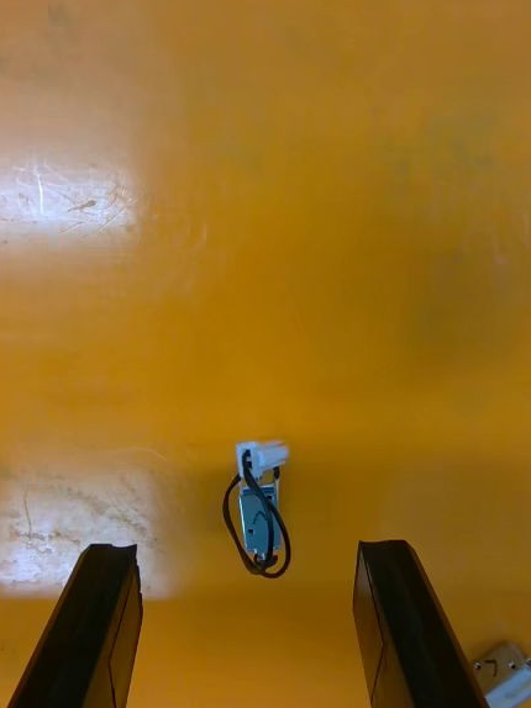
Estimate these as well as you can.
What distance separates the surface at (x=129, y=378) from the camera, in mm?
130 mm
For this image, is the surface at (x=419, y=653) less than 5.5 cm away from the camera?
no
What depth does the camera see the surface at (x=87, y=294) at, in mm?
123 mm
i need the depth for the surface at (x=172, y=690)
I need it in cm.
16.1 cm
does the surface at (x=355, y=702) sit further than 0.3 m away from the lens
no
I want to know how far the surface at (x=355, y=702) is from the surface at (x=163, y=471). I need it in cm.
10.5 cm
